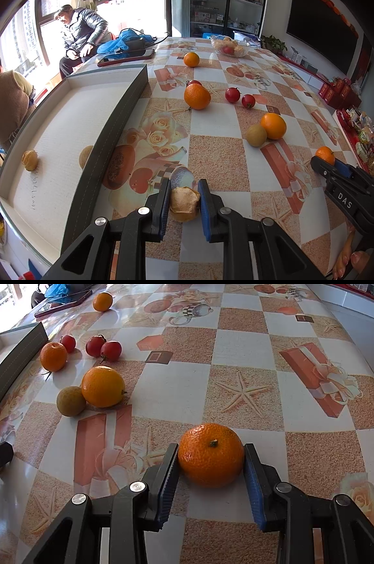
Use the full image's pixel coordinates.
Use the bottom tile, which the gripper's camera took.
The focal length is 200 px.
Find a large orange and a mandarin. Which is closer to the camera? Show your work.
Large orange: at (103, 387), depth ~ 13.3 cm
Mandarin: at (211, 455), depth ~ 9.6 cm
Compare the depths: 9.6 < 13.3
Closer to the camera: mandarin
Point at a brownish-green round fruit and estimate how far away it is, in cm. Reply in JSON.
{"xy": [71, 401], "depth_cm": 13.1}
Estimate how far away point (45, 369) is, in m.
0.18
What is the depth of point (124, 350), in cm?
20.0
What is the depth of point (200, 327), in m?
0.23
